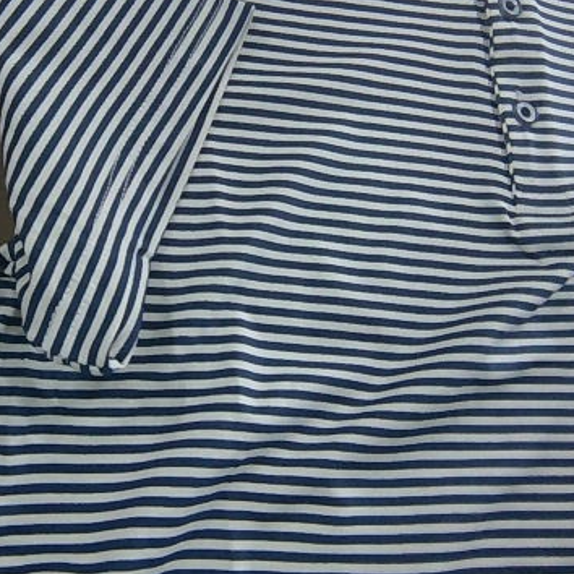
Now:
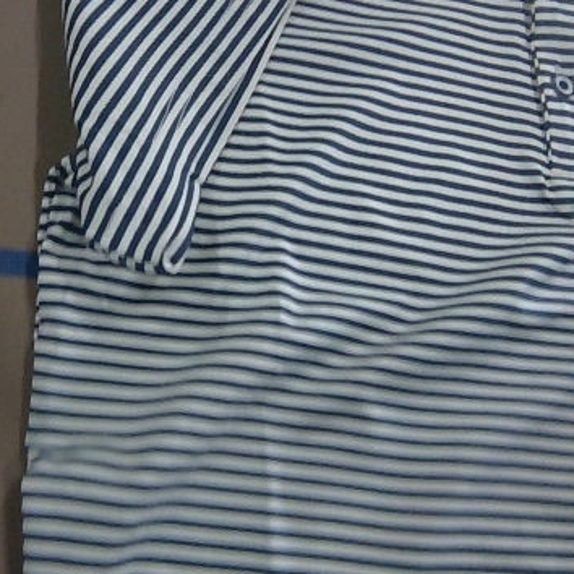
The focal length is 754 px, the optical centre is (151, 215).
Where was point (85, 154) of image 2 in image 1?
[21, 246]
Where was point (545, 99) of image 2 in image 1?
[507, 129]
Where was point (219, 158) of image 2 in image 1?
[169, 225]
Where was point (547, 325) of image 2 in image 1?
[518, 376]
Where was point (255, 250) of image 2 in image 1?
[210, 325]
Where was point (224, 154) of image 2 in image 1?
[174, 220]
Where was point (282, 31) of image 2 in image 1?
[230, 78]
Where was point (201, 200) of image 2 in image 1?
[151, 274]
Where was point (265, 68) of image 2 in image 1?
[213, 121]
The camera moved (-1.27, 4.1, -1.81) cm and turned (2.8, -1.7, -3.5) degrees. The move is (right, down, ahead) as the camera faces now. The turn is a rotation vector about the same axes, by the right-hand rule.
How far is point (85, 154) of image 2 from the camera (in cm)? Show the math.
In image 1: (21, 246)
Lens distortion: small
With the camera's turn undone = (21, 246) rotated by (-2.8, 1.7, 3.5) degrees = (41, 275)
Disparity in y = 275 - 154 = 121 px
Pixels from centre = 275 - 215 = 60 px
Depth = (focal length * move down - pixels from centre * move ahead) / disparity = (754 * 4.1 - 60 * (-1.81)) / 121 = (3091.4 - (-108.6)) / 121 = 3200 / 121 = 26.4 cm
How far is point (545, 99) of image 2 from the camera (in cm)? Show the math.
In image 1: (507, 129)
Lens distortion: small
With the camera's turn undone = (507, 129) rotated by (-2.8, 1.7, 3.5) degrees = (537, 188)
Disparity in y = 188 - 99 = 89 px
Pixels from centre = 188 - 215 = -27 px
Depth = (focal length * move down - pixels from centre * move ahead) / disparity = (754 * 4.1 - (-27) * (-1.81)) / 89 = (3091.4 - 48.87) / 89 = 3042.53 / 89 = 34.2 cm
